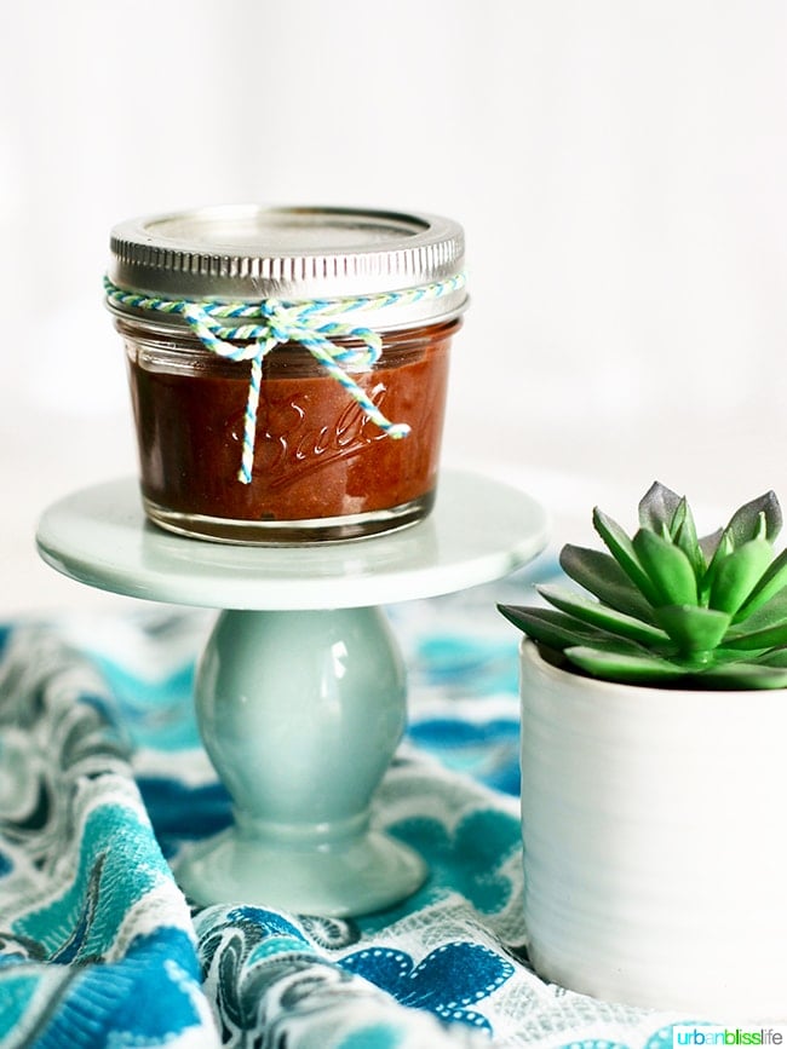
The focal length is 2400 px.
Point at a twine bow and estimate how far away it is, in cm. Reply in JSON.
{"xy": [288, 330], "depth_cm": 46.0}
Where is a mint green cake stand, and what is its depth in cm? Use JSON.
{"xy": [299, 678], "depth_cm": 50.5}
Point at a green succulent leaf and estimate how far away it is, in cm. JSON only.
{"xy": [603, 616], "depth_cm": 44.8}
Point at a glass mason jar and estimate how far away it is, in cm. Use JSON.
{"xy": [287, 366], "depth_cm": 46.7}
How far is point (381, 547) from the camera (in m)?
0.486
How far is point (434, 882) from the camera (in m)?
0.516
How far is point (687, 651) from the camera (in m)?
0.443
